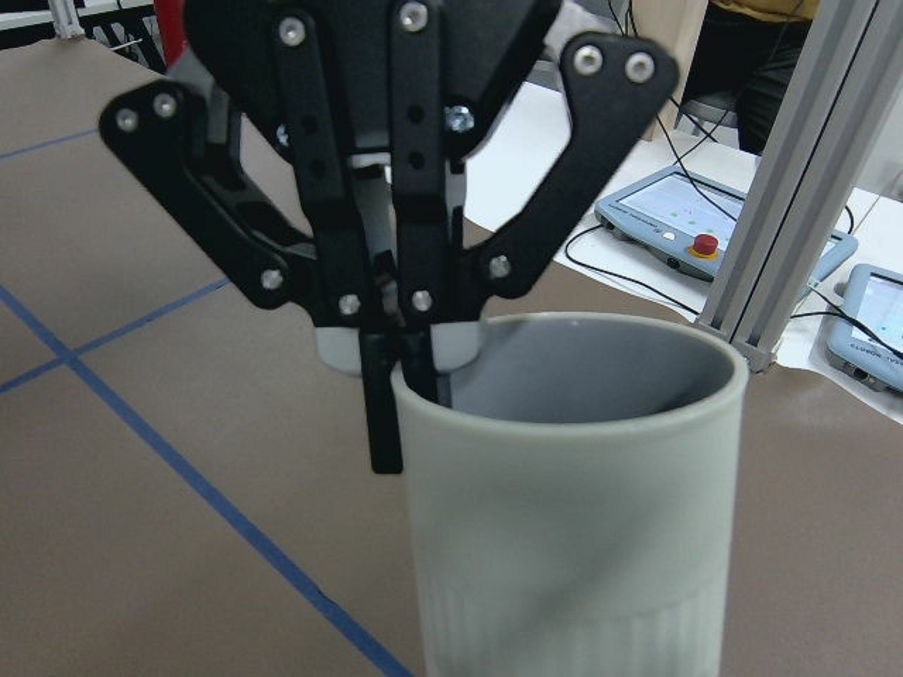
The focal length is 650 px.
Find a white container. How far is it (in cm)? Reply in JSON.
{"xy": [572, 483], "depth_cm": 13.0}
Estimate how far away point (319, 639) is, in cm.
36.0
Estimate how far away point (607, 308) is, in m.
0.612
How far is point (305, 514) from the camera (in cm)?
42.2
